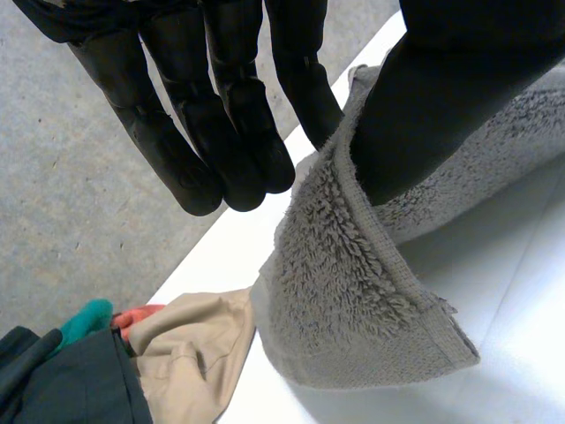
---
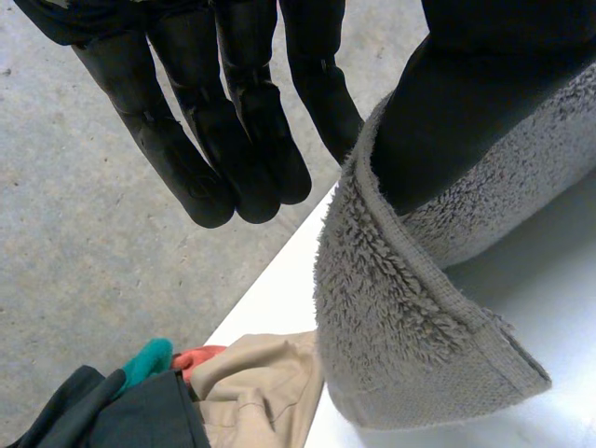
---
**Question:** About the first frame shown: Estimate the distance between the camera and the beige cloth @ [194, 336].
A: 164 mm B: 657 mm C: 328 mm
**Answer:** C

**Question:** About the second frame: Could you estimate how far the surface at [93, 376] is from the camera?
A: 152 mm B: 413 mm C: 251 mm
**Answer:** B

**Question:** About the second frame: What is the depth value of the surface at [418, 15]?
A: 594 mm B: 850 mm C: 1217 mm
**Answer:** B

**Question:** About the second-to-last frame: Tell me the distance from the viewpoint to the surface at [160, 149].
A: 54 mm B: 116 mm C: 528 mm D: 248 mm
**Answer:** B

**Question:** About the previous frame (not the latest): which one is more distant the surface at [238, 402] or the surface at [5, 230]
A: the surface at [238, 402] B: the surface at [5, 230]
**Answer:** B

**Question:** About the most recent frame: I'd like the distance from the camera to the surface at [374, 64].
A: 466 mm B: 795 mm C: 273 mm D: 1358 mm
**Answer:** B

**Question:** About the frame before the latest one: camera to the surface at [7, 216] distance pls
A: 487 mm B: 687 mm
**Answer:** A

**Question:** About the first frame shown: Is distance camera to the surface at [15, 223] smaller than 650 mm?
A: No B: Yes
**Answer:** B

